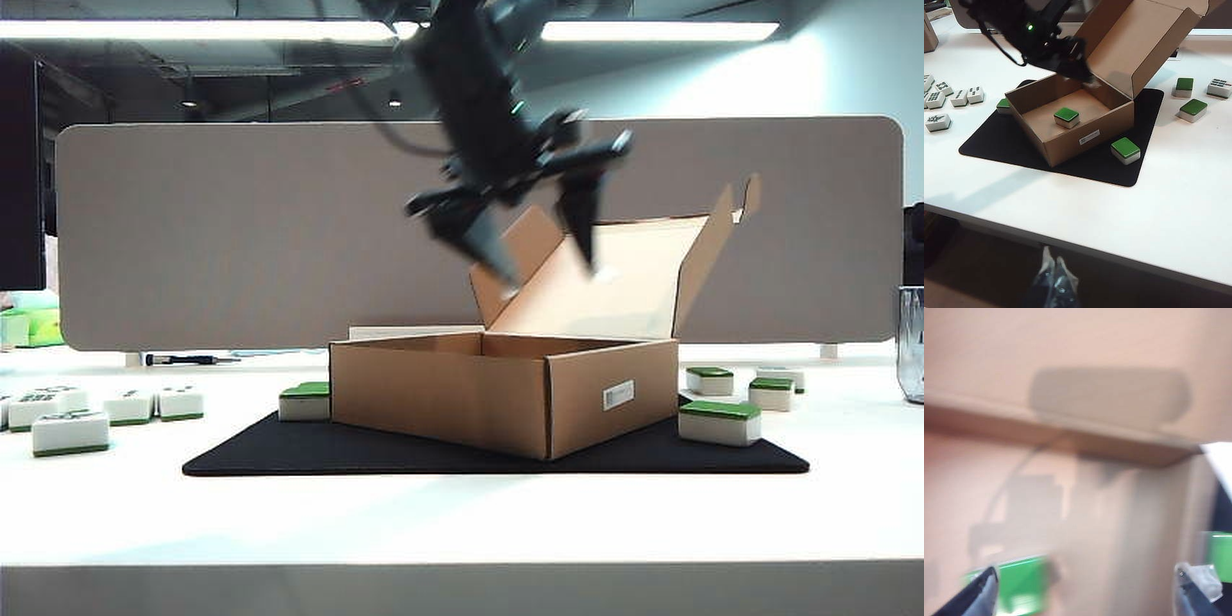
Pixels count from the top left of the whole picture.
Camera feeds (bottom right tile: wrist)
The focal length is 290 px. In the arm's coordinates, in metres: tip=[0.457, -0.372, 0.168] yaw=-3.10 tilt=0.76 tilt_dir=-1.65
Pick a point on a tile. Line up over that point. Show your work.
Tile: pixel (1021, 584)
Where the gripper would land: (1080, 556)
Error right in the image ≈ -0.036 m
Error up in the image ≈ -0.016 m
Image right, in the arm's axes = (cos(yaw), sin(yaw)) = (cos(-3.10), sin(-3.10)) = (-0.999, -0.042)
Image up, in the arm's axes = (-sin(yaw), cos(yaw)) = (0.042, -0.999)
Move = error right × image right + error up × image up = -0.036 × (-0.999, -0.042) + (-0.016) × (0.042, -0.999) = (0.035, 0.017) m
Target = tip + move = (0.457, -0.372) + (0.035, 0.017) = (0.492, -0.355) m
Distance to move = √(0.035² + 0.017²) = 0.039 m
Lined up before moving (within 0.02 m)? 0.039 ≥ 0.02, so no
